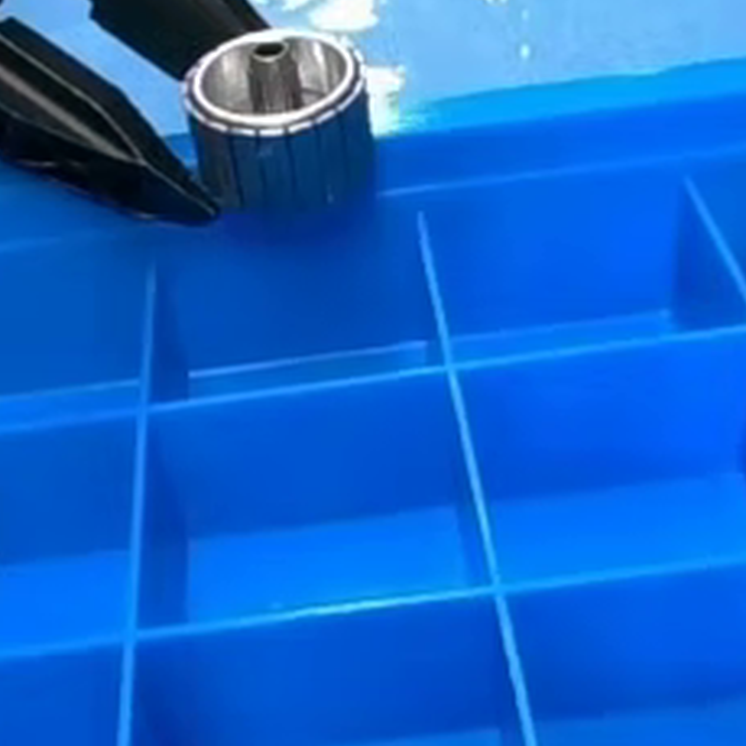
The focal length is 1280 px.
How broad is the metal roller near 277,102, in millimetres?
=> Probably around 31 mm.
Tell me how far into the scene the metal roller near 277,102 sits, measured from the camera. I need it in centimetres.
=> The metal roller near 277,102 sits about 23.2 cm away.
